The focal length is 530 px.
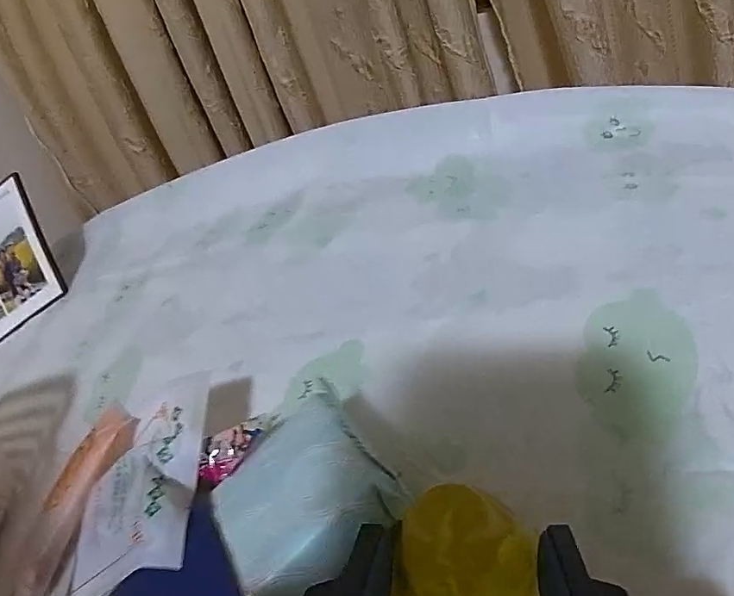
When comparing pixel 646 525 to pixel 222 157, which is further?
pixel 222 157

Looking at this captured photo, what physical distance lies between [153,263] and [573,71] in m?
0.59

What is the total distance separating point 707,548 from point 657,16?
0.80 metres

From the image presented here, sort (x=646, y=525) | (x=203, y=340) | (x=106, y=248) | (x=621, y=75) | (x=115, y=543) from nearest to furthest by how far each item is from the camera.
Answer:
(x=646, y=525) < (x=115, y=543) < (x=203, y=340) < (x=106, y=248) < (x=621, y=75)

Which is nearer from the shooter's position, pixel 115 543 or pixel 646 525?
pixel 646 525

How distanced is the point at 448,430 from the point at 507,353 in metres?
0.04

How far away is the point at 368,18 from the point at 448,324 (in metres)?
0.67

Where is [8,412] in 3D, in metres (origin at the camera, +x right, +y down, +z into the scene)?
(-0.284, 0.070, 0.338)

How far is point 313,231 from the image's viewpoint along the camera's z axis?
33.8 cm

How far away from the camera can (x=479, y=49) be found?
720 millimetres

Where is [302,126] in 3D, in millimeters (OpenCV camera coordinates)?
(-115, -291, 861)

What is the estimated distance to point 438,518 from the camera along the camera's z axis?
0.11 metres

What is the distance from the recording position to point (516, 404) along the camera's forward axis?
6.68 inches

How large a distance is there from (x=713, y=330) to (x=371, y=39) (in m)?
0.81

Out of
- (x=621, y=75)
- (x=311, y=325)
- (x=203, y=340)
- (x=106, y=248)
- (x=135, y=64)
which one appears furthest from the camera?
(x=135, y=64)

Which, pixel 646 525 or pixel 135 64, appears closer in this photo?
pixel 646 525

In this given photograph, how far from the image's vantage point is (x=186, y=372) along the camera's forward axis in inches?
10.40

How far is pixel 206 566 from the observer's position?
5.01 inches

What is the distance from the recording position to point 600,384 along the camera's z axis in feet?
0.53

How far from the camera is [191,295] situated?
33.7 cm

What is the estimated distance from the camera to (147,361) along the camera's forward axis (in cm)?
29.4

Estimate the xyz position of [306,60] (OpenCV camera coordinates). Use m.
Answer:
(-0.113, -0.401, 0.830)

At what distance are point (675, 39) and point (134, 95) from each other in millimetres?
955
